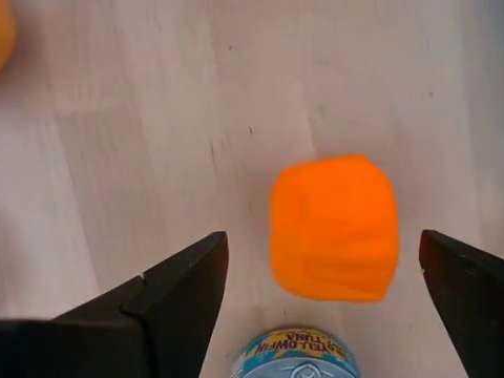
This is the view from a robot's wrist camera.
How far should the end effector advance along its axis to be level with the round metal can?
1.8 in
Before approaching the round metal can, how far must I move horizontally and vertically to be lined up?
left 0.4 in and down 3.7 in
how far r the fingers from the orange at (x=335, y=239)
1.5 in
